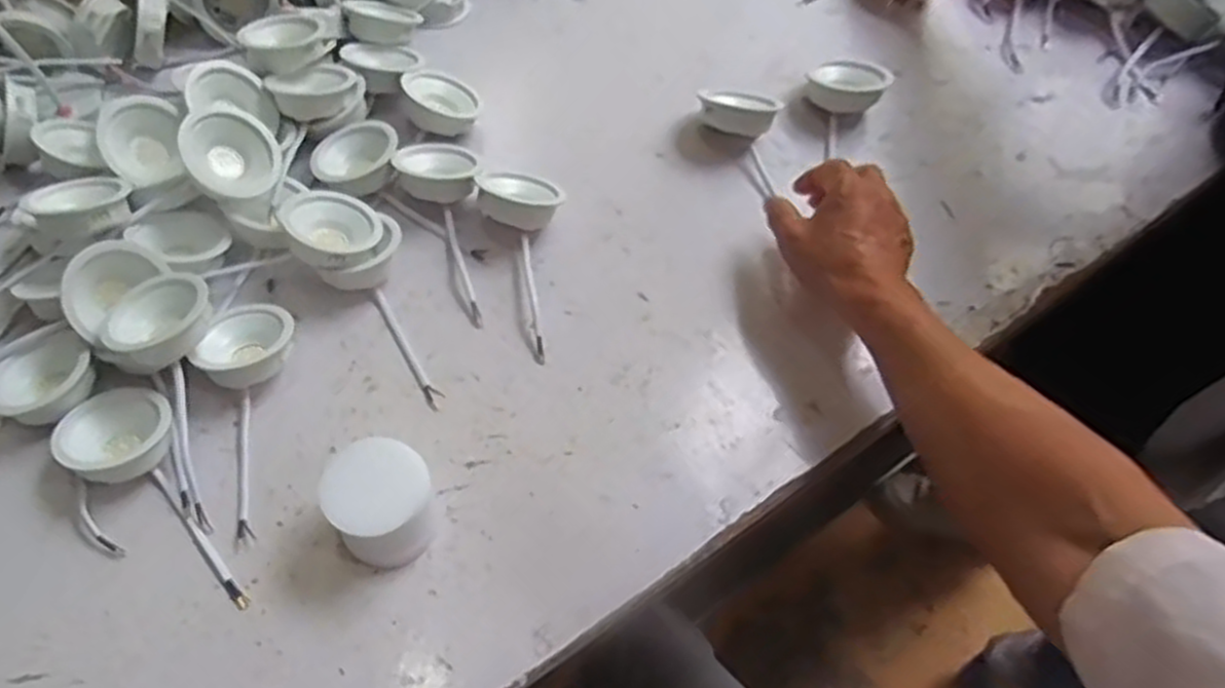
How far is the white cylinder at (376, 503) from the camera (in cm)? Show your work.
Opposite edges: (377, 437), (377, 569)
Physical size ≈ 8.1 cm
Size in the image = 569 − 437 = 132 px
Focal length ≈ 790 px
Distance = focal length × physical size / size in the image = 790 × 8.1 / 132 = 48.5 cm
